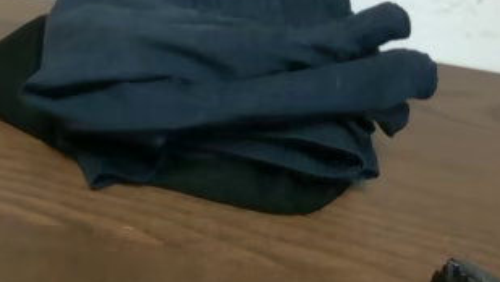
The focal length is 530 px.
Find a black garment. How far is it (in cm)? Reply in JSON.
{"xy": [216, 60], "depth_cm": 31.8}
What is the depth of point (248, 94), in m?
0.311
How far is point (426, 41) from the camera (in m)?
0.607
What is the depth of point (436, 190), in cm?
40.6
